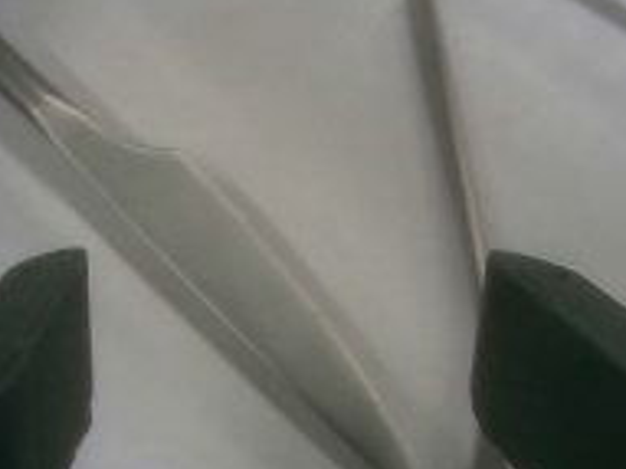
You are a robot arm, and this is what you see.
* **point (286,119) camera distance:** 19.5 centimeters.
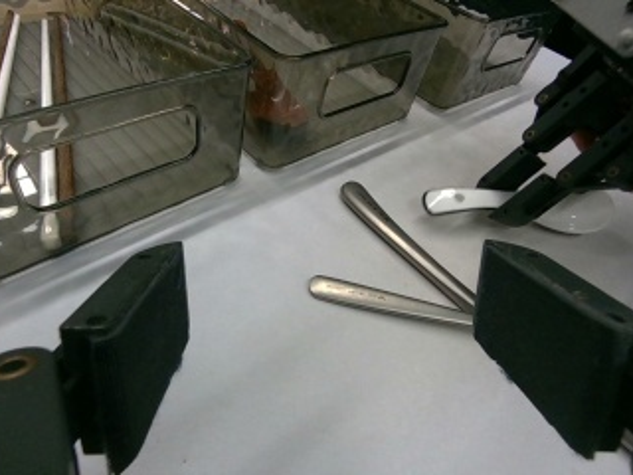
* **point (542,240) camera distance:** 28.4 centimeters.
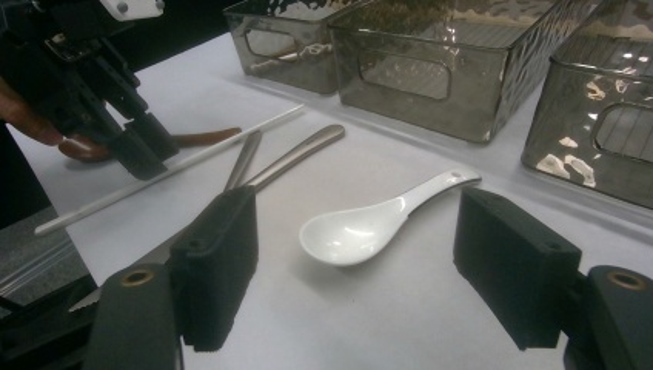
* **point (318,57) camera distance:** 32.7 centimeters.
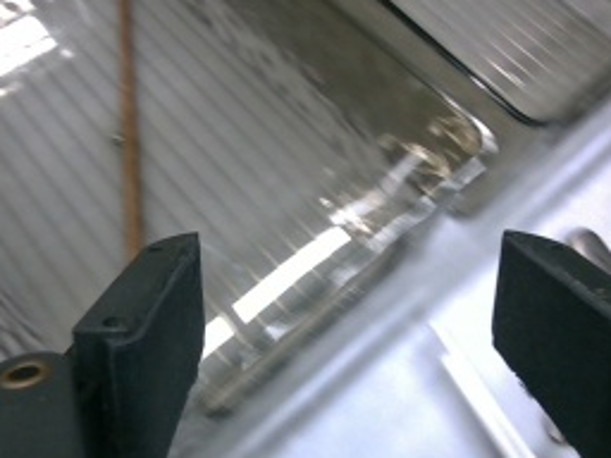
* **point (87,277) camera distance:** 21.4 centimeters.
